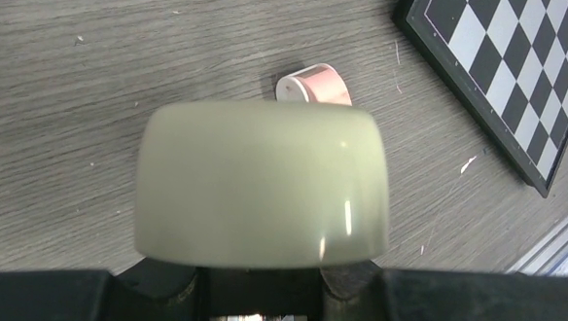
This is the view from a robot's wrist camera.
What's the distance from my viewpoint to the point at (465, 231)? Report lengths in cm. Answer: Around 41 cm.
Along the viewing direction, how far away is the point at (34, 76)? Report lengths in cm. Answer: Around 16 cm.
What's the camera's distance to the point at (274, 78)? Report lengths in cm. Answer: Around 23 cm.
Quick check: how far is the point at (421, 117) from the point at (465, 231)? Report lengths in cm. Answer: Around 14 cm.
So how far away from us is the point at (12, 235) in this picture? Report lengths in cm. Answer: Around 16 cm.
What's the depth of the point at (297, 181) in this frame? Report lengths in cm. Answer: Around 8 cm.
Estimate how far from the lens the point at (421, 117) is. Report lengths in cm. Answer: Around 33 cm.
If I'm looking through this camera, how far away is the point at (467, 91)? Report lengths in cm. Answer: Around 32 cm.
